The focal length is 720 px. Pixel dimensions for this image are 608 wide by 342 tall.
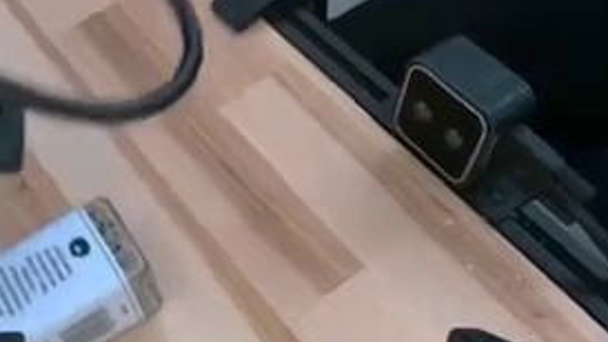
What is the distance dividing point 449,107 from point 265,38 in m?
0.124

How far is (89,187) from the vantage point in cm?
34.2

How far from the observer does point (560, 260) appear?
0.320 metres

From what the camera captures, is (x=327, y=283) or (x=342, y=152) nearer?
(x=327, y=283)

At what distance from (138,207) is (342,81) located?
122 millimetres

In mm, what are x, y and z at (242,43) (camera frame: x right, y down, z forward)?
(-34, -68, 393)

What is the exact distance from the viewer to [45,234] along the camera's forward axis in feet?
0.892

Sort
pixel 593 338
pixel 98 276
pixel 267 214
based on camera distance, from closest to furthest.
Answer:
pixel 98 276, pixel 593 338, pixel 267 214

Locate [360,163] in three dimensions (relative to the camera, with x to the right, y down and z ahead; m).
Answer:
(0.025, -0.003, 0.349)

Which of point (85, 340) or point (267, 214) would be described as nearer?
point (85, 340)

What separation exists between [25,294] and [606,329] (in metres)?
0.231

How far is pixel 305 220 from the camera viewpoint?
332 millimetres

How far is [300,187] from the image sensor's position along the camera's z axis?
34.2 centimetres

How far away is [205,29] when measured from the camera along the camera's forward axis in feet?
1.308

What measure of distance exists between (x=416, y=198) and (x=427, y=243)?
2.3cm

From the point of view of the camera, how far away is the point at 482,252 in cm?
32.4

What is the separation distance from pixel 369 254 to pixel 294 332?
1.94 inches

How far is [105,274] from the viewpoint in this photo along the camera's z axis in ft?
0.878

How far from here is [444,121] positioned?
1.034 ft

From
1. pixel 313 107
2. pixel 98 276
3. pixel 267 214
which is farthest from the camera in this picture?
pixel 313 107

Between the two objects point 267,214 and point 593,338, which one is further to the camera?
point 267,214

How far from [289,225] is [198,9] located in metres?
0.147

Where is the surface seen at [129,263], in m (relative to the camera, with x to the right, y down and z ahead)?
(-0.069, 0.036, 0.276)
